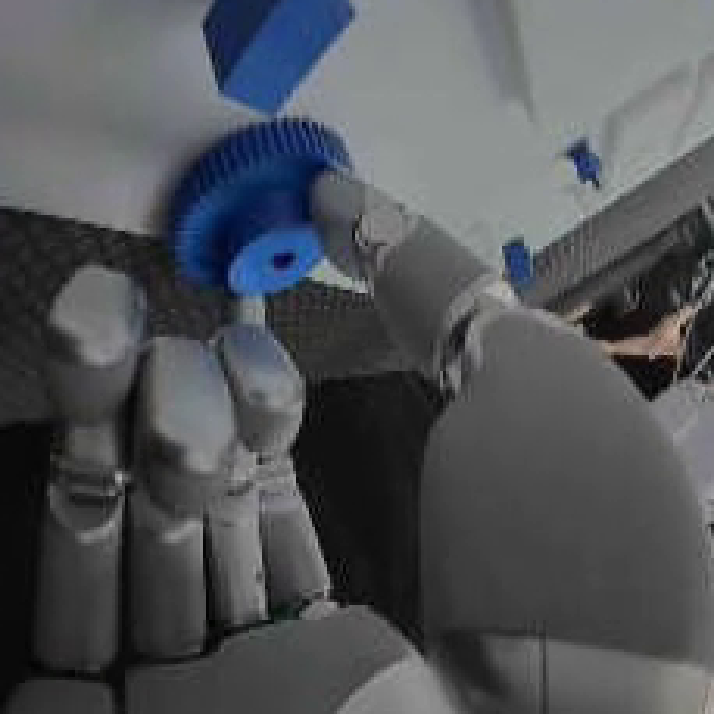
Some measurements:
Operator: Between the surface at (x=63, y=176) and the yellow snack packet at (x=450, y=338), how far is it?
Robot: not in the image
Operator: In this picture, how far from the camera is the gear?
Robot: 11.0 centimeters
